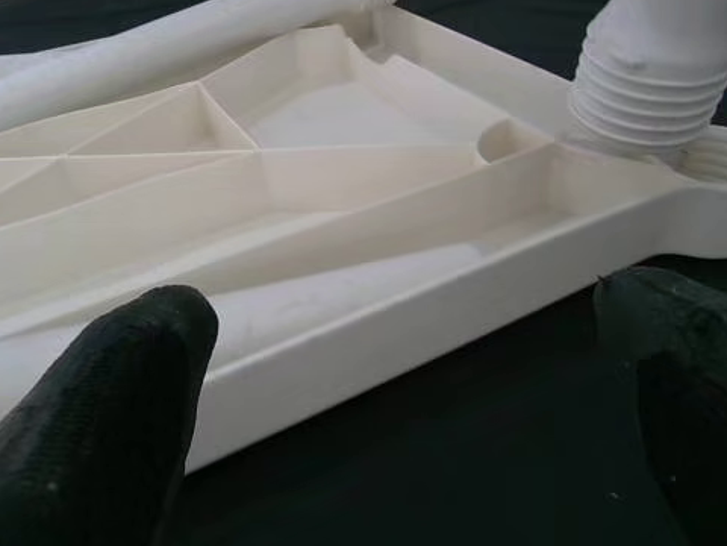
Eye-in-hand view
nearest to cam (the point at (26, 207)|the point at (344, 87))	The point at (26, 207)
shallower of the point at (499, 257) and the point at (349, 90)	The point at (499, 257)
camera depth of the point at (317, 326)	0.192 m
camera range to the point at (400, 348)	0.199 m
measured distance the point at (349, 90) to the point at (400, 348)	0.227 m
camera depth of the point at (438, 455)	0.192 m
